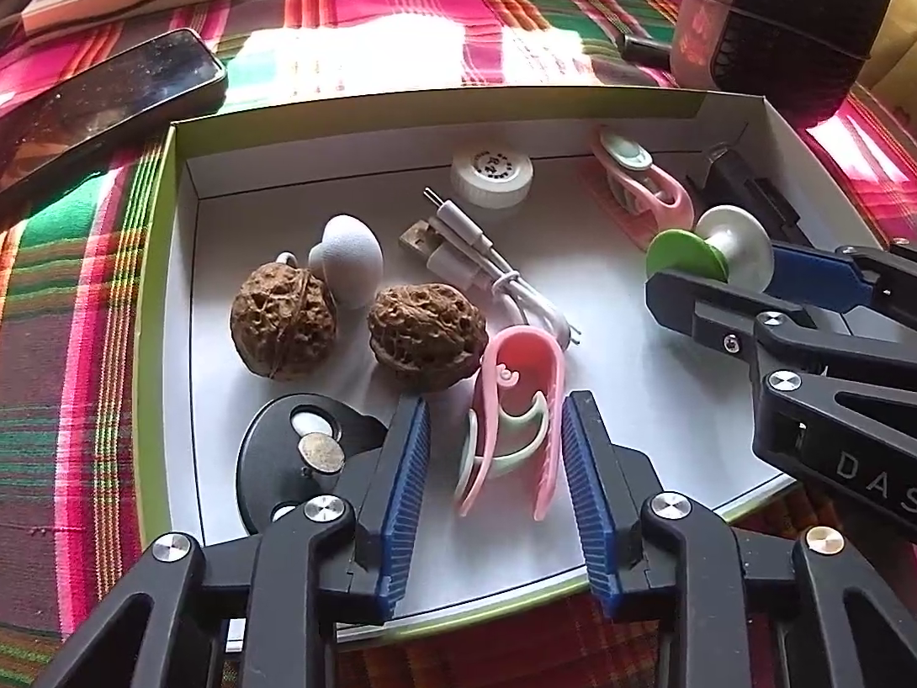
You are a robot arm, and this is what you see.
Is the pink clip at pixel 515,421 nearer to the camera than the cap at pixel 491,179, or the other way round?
the pink clip
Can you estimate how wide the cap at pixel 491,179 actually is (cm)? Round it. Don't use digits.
three centimetres
